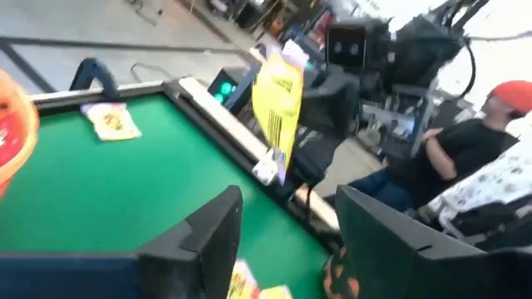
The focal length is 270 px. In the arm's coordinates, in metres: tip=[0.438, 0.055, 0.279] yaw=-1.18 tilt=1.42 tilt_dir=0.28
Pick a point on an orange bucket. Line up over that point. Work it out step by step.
Orange bucket: pixel (19, 116)
Going straight down, the gripper lands: below the picture
Gap right in the picture ≈ -0.174 m
Gap up in the picture ≈ 0.134 m
Picture right, in the arm's axes = (cos(yaw), sin(yaw)) = (cos(-1.18), sin(-1.18)) = (0.381, -0.925)
Picture up, in the arm's axes = (-sin(yaw), cos(yaw)) = (0.925, 0.381)
Move = gap right * picture right + gap up * picture up = -0.174 * (0.381, -0.925) + 0.134 * (0.925, 0.381) = (0.058, 0.212) m
Target = tip + move = (0.438, 0.055) + (0.058, 0.212) = (0.496, 0.267) m
Distance to move = sqrt(0.058^2 + 0.212^2) = 0.220 m
Lined up before moving (within 0.02 m)? 0.220 >= 0.02, so no
